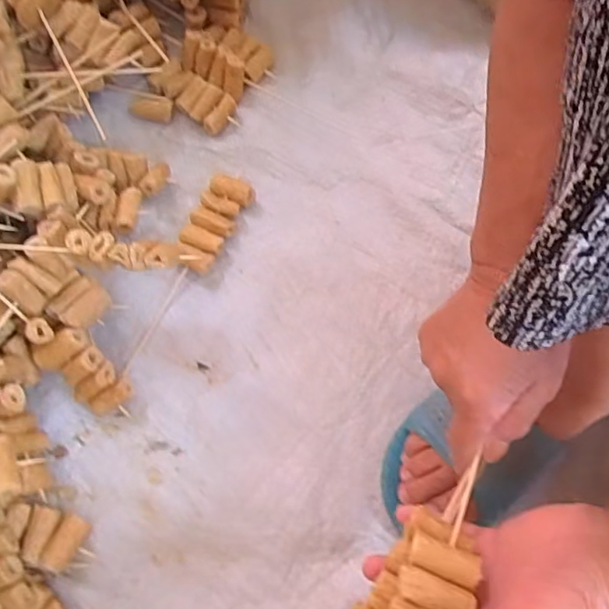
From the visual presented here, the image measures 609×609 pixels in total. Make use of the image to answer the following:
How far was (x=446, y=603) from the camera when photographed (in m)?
0.28

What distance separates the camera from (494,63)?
12.53 inches

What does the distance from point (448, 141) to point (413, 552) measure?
15.28 inches

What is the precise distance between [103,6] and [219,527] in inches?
19.06

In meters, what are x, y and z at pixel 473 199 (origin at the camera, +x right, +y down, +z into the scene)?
(0.158, -0.098, 0.527)

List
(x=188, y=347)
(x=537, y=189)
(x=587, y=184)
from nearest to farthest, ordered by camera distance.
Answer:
(x=587, y=184) < (x=537, y=189) < (x=188, y=347)

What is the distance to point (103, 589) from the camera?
402 millimetres

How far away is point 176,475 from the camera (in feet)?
1.42

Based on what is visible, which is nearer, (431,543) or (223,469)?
(431,543)

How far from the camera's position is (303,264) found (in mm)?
506

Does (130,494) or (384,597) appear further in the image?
(130,494)

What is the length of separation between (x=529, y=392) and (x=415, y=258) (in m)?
0.22

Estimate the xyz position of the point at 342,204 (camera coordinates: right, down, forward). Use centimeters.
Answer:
(3.6, -9.4, 52.8)

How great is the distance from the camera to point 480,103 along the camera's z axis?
21.35 inches

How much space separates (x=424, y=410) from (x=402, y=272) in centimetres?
13.2

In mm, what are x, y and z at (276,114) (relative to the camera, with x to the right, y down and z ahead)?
(-29, -195, 574)

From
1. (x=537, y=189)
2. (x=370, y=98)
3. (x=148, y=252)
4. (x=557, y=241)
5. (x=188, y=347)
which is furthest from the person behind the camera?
(x=370, y=98)

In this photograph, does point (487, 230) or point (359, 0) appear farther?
point (359, 0)

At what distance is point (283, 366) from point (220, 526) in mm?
132

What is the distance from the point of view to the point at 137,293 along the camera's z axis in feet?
1.61

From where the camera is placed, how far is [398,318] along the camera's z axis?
1.594ft

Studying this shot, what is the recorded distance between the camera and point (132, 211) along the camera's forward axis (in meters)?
0.49

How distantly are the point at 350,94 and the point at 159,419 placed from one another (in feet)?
1.20
